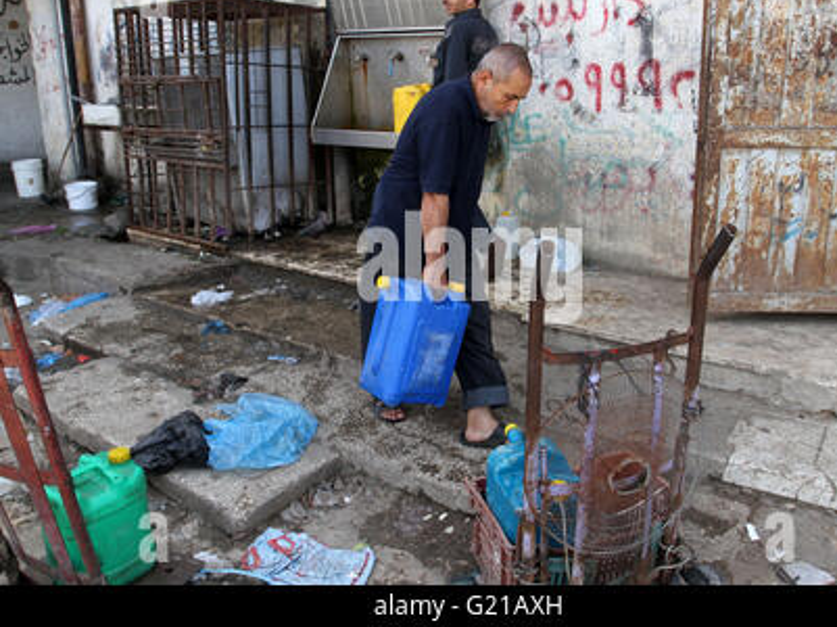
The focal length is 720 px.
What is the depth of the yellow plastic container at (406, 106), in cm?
527.0
